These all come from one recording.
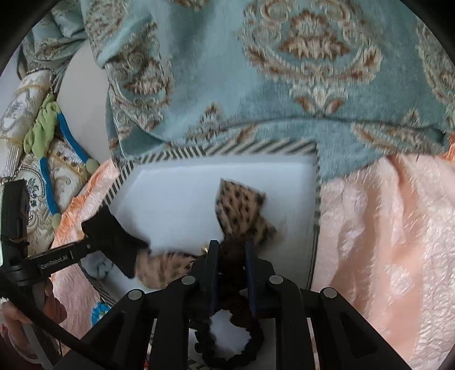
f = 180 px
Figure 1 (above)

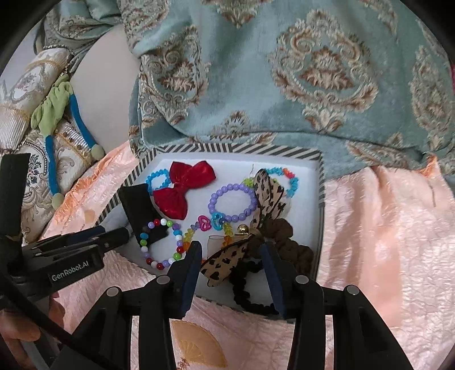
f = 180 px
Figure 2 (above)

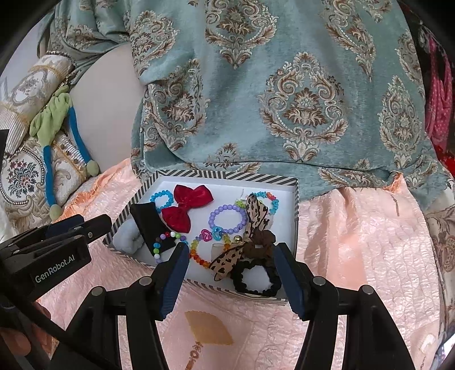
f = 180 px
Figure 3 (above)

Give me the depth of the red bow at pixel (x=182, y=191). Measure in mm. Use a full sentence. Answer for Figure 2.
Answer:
The distance from the camera to the red bow at pixel (x=182, y=191) is 267 mm.
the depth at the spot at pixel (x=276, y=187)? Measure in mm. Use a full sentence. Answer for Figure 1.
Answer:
Seen from the camera, the spot at pixel (x=276, y=187) lies at a depth of 186 mm.
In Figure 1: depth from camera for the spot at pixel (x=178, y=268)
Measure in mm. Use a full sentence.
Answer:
Along the camera's viewing axis, the spot at pixel (x=178, y=268) is 131 mm out.
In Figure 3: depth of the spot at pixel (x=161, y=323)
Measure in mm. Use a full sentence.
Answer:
The distance from the camera to the spot at pixel (x=161, y=323) is 185 mm.
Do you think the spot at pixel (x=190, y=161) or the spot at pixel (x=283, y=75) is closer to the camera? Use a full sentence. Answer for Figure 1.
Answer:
When the spot at pixel (x=190, y=161) and the spot at pixel (x=283, y=75) are compared by distance to the camera, the closer is the spot at pixel (x=283, y=75).
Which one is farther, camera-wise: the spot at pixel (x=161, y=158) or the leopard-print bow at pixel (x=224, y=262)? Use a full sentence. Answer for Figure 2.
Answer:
Between the spot at pixel (x=161, y=158) and the leopard-print bow at pixel (x=224, y=262), the greater distance from the camera belongs to the spot at pixel (x=161, y=158).
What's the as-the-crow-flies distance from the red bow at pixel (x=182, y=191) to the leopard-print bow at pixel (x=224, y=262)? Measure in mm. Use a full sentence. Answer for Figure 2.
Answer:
The red bow at pixel (x=182, y=191) and the leopard-print bow at pixel (x=224, y=262) sit about 144 mm from each other.
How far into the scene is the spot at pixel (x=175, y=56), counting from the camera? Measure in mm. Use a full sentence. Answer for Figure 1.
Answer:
The spot at pixel (x=175, y=56) appears at a camera distance of 200 mm.
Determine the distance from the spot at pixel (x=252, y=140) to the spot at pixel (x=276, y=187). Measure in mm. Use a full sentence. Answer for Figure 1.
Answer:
The straight-line distance between the spot at pixel (x=252, y=140) and the spot at pixel (x=276, y=187) is 60 mm.
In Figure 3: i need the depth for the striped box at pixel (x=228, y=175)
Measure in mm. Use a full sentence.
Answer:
Along the camera's viewing axis, the striped box at pixel (x=228, y=175) is 358 mm out.
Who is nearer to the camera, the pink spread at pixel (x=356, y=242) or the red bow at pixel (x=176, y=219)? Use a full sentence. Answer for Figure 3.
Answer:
Looking at the pink spread at pixel (x=356, y=242) and the red bow at pixel (x=176, y=219), the camera sits closer to the pink spread.
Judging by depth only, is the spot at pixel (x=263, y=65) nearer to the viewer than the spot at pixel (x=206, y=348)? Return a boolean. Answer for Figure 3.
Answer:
false
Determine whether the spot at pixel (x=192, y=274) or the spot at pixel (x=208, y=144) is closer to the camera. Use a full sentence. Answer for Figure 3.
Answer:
Looking at the spot at pixel (x=192, y=274) and the spot at pixel (x=208, y=144), the camera sits closer to the spot at pixel (x=192, y=274).
